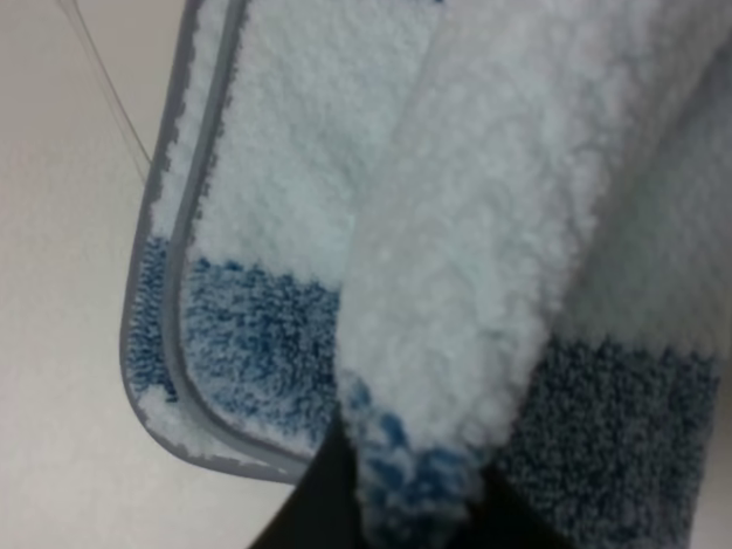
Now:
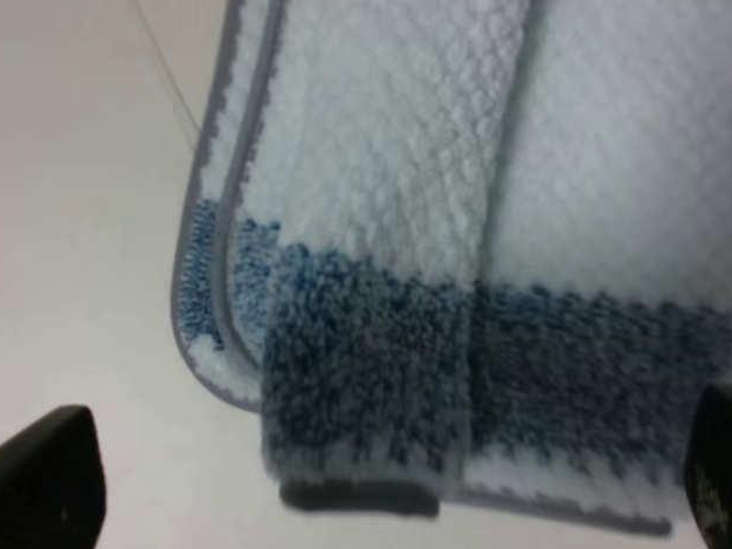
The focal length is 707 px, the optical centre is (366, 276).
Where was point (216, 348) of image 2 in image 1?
[169, 399]
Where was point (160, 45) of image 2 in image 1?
[106, 69]
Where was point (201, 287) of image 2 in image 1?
[152, 333]
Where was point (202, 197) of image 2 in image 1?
[153, 234]
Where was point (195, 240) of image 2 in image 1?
[145, 282]
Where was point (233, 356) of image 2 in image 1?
[187, 408]
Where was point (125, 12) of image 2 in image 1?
[68, 34]
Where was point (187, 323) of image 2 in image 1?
[137, 373]
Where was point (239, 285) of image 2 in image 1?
[191, 330]
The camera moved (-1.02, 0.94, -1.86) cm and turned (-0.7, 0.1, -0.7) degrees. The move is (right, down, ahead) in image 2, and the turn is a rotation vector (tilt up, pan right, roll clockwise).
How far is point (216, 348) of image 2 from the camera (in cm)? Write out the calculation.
Match in image 1: (169, 399)
Lens distortion: small
Without the rotation = (169, 399) rotated by (0.7, -0.1, 0.7) degrees = (167, 388)
Parallax in x = 167 - 216 = -49 px
Pixels from centre = 167 - 366 = -199 px
Depth = (focal length * move right - pixels from centre * move ahead) / parallax = (707 * (-1.02) - (-199) * (-1.86)) / (-49) = (-721.14 - 370.14) / (-49) = -1091.28 / (-49) = 22.3 cm
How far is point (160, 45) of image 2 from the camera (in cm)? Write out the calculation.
Match in image 1: (106, 69)
Lens distortion: small
Without the rotation = (106, 69) rotated by (0.7, -0.1, 0.7) degrees = (106, 56)
Parallax in x = 106 - 160 = -54 px
Pixels from centre = 106 - 366 = -260 px
Depth = (focal length * move right - pixels from centre * move ahead) / parallax = (707 * (-1.02) - (-260) * (-1.86)) / (-54) = (-721.14 - 483.6) / (-54) = -1204.74 / (-54) = 22.3 cm
